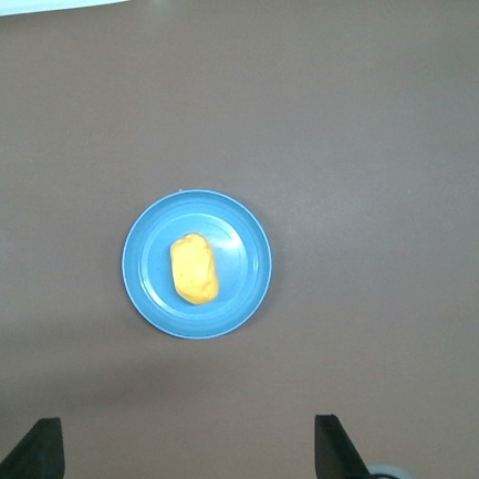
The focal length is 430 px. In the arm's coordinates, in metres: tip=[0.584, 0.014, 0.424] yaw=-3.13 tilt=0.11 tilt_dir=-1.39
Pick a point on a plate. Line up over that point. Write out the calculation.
Plate: pixel (208, 212)
Going straight down, the gripper lands at: (212, 308)
Offset right in the image ≈ -0.004 m
Offset up in the image ≈ 0.129 m
Image right, in the arm's axes = (cos(yaw), sin(yaw)) = (cos(-3.13), sin(-3.13)) = (-1.000, -0.012)
Image up, in the arm's axes = (-sin(yaw), cos(yaw)) = (0.012, -1.000)
Move = offset right · image right + offset up · image up = -0.004 · (-1.000, -0.012) + 0.129 · (0.012, -1.000) = (0.006, -0.129) m
New position = tip + move = (0.584, 0.014) + (0.006, -0.129) = (0.590, -0.115) m
Length of the move = √(0.006² + (-0.129)²) = 0.129 m
Lined up to begin with (within 0.02 m)? 0.129 ≥ 0.02, so no
